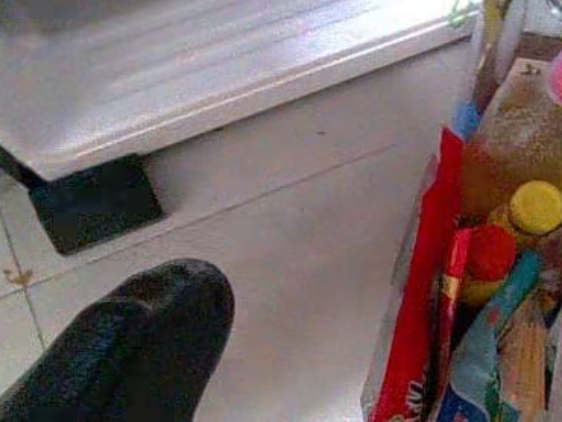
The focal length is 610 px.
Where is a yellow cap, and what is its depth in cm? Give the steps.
Location: (536, 210)
Opposite edges: (536, 181), (536, 234)
Size in pixels = 234 - 181 = 53 px
Real size ≈ 3.4 cm
Depth = focal length · real size / size in pixels = 610 · 3.4 / 53 = 39.1 cm
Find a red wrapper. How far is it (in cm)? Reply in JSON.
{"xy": [397, 415], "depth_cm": 33.4}
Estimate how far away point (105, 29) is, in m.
0.582
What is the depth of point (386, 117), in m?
0.672
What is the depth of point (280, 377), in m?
0.612
